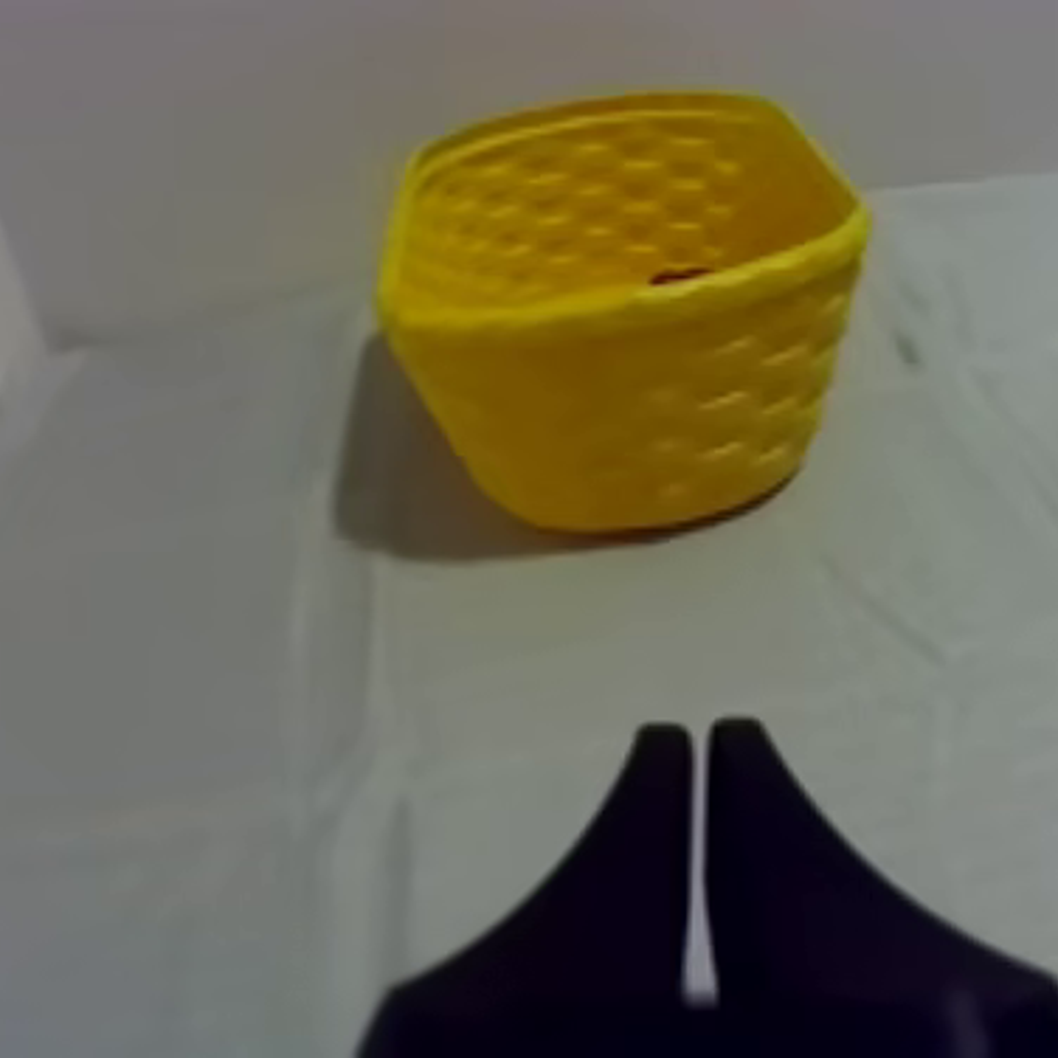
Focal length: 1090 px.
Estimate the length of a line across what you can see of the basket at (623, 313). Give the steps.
Actual size ≈ 17.6 cm
Edges: (378, 313), (848, 313)
Size in the image = 848 - 378 = 470 px
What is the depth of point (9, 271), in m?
0.611
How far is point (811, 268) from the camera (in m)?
0.379
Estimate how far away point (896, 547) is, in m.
0.422
